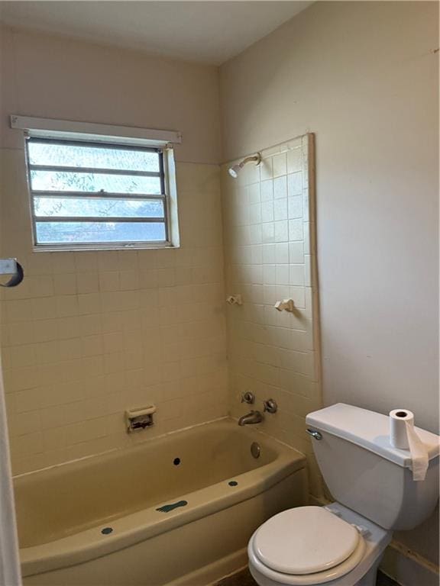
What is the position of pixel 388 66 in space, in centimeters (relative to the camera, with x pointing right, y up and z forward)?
(65, 87, 163)

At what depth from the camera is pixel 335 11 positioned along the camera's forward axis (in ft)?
5.94

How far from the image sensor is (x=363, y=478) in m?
1.61

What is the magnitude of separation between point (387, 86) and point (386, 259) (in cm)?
67

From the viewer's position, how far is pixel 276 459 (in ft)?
7.11

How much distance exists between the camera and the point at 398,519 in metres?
1.53

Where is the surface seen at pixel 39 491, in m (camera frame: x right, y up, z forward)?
(-0.89, -0.98, 2.08)

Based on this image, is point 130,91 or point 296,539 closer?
point 296,539

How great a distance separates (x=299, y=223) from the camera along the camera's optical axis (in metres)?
2.09

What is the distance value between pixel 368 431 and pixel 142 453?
130 cm

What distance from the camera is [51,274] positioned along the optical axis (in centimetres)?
213

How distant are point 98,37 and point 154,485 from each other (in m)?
2.38

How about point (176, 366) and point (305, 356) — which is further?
point (176, 366)

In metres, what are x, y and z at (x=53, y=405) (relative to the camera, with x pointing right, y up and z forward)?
(-0.86, -0.58, 2.18)

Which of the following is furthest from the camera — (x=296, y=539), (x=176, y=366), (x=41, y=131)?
(x=176, y=366)

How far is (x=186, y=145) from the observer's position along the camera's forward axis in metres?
2.48

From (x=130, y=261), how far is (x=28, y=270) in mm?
518

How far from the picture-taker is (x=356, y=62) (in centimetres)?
175

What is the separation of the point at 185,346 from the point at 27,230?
1077mm

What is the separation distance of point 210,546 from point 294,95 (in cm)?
212

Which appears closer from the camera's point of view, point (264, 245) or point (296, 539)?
point (296, 539)

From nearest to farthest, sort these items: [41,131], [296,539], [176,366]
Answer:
[296,539], [41,131], [176,366]

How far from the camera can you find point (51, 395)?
217cm
